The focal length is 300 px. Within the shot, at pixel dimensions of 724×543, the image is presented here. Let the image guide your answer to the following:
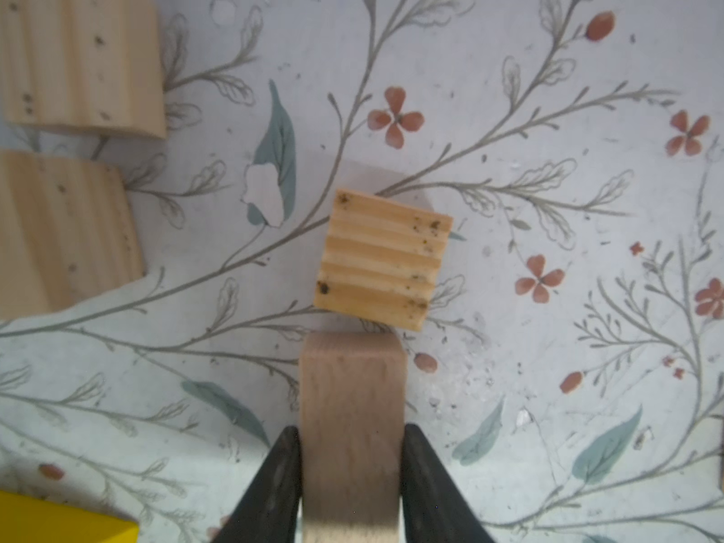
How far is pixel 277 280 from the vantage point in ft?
0.297

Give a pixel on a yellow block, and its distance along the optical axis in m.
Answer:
(39, 516), 0.095 m

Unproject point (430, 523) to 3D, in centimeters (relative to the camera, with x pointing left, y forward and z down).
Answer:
(-1.4, 6.4, 4.9)

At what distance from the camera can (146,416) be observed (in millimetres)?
97

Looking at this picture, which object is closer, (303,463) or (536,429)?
(303,463)

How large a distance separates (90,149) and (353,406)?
0.317ft

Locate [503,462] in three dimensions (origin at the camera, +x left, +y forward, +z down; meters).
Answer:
(-0.049, 0.109, 0.063)

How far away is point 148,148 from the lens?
0.081 m

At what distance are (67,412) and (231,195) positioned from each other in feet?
0.283

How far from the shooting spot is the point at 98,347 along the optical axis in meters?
0.092

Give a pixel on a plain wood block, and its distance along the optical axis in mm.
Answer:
(352, 399), 82 mm

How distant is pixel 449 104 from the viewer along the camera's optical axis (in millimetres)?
84

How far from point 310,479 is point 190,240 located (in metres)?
0.071

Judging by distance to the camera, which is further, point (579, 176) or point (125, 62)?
point (579, 176)

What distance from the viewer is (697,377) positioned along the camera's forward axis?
0.106m

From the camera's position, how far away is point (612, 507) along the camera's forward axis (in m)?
0.115

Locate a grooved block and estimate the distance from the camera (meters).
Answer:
(384, 259), 0.077 meters

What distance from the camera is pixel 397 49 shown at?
0.263 ft

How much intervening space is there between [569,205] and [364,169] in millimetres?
61
